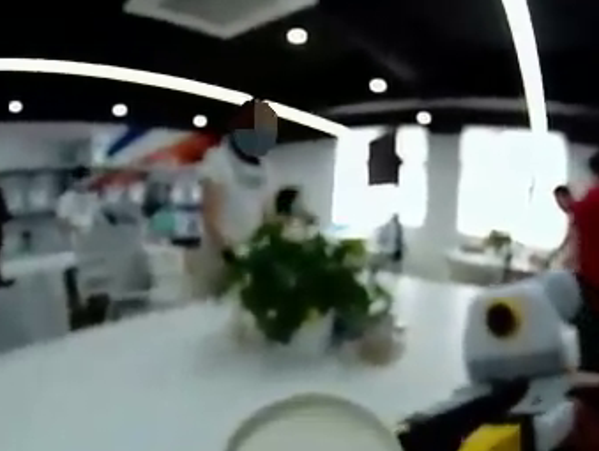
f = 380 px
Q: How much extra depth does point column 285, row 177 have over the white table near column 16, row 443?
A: Estimated 632 cm.
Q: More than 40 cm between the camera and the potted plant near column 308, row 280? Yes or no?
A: yes
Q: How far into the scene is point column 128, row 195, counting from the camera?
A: Its depth is about 505 cm.
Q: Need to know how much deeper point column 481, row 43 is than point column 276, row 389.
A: Close to 258 cm.
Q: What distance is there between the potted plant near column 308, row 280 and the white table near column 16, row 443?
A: Estimated: 66 cm.
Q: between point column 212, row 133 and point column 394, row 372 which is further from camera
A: Point column 212, row 133 is farther.
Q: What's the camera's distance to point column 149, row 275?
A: Depth: 230 cm.
